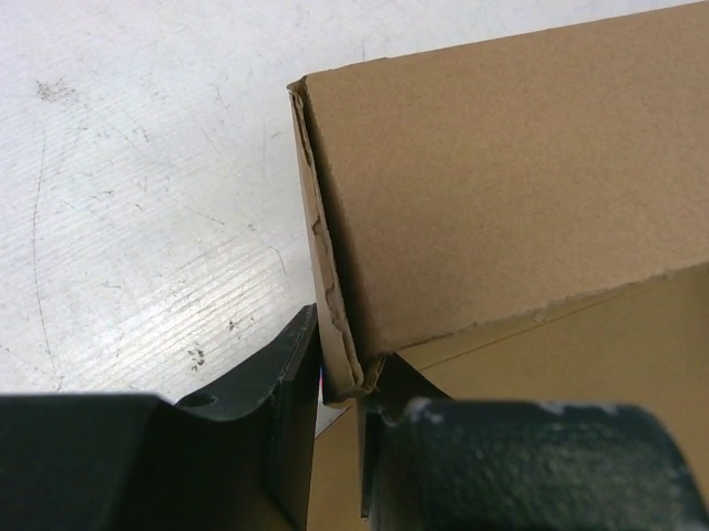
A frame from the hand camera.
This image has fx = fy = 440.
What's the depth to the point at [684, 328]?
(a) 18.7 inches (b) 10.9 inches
(b) 10.9 inches
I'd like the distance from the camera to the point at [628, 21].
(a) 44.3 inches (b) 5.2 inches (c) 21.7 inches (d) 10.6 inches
(b) 5.2 inches
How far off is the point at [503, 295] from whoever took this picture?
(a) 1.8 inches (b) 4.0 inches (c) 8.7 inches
(b) 4.0 inches
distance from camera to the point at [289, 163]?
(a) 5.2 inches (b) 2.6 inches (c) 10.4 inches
(c) 10.4 inches
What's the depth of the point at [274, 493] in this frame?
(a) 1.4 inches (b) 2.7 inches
(b) 2.7 inches
